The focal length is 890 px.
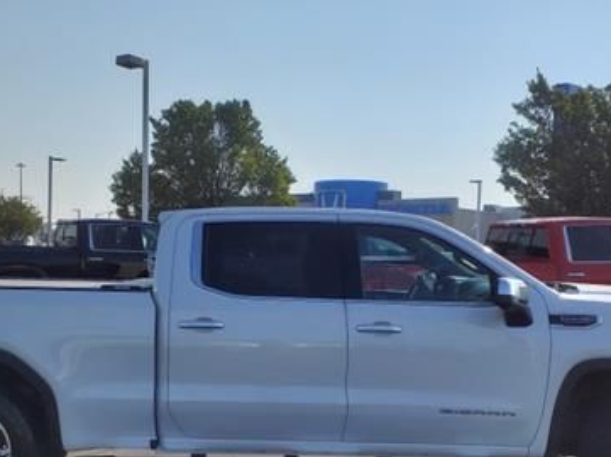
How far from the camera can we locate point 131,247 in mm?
16219

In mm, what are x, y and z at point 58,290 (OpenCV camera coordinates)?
(-1487, 371, 5277)

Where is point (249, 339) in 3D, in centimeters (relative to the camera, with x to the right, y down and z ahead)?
(-32, 64, 511)

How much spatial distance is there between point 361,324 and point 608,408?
5.30ft

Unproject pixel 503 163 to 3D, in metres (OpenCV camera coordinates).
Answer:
(7.44, -2.42, 34.14)

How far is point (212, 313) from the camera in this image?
5.16 metres

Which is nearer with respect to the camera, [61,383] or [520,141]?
[61,383]

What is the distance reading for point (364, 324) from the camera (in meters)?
5.16

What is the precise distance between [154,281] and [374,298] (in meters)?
1.32

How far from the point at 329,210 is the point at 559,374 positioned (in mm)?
1678

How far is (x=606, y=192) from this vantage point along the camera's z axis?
3280cm

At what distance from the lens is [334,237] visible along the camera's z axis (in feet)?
17.8

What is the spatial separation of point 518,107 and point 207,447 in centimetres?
3084

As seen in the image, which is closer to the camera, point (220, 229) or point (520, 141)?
point (220, 229)

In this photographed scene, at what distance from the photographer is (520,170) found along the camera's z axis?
33.6 m

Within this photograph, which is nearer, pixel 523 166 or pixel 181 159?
pixel 523 166

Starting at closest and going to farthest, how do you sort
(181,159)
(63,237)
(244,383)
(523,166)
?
(244,383)
(63,237)
(523,166)
(181,159)

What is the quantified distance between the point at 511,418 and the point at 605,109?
30.1 m

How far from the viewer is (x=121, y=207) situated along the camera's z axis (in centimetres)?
5411

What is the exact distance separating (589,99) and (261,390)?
30.3 meters

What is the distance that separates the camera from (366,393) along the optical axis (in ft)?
16.9

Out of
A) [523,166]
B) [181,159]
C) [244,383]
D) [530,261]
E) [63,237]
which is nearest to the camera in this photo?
[244,383]

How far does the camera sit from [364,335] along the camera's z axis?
5.14 metres
